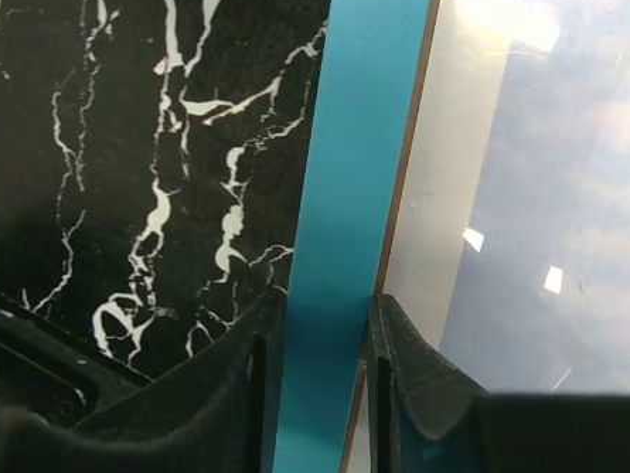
Operator: Compared with point (36, 7), is the rail at (364, 102) closer to the camera? Yes or no?
Robot: Yes
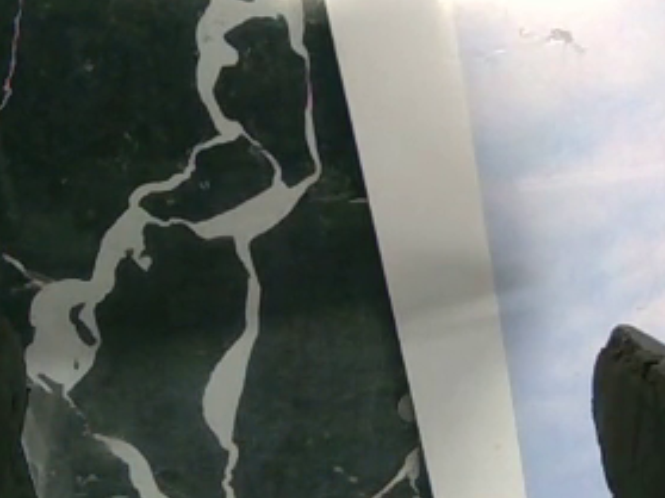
Operator: Compared with point (427, 106), is point (480, 451) closer to the camera? Yes or no?
Robot: No
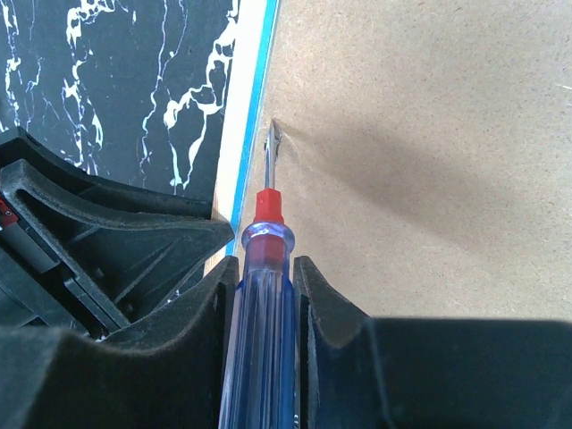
Operator: Compared with point (411, 277), is point (548, 81) closer to the camera? Yes or no?
Robot: Yes
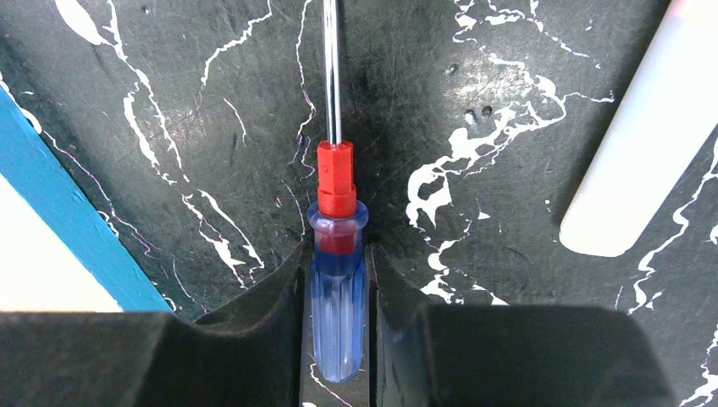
Operator: Compared with point (568, 167), is the white tube at (652, 127) closer to the camera? Yes or no?
Robot: Yes
